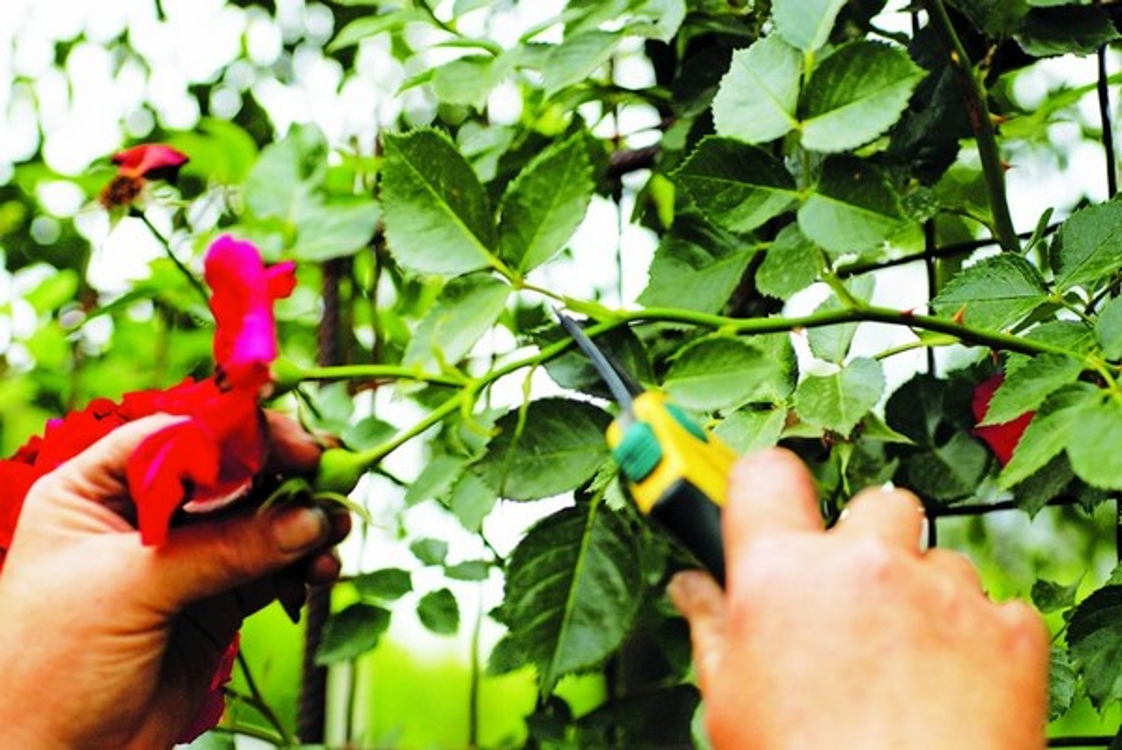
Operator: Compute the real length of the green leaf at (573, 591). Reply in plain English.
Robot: close to 6.2cm
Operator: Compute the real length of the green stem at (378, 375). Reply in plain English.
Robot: close to 5.3cm
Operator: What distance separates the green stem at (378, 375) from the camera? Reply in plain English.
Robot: About 62.5cm from the camera.
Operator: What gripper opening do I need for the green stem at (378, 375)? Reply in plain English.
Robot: Something like 0.4cm.
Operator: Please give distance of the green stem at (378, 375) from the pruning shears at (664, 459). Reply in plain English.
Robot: About 10.7cm, straight-line.
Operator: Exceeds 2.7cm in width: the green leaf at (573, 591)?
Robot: yes
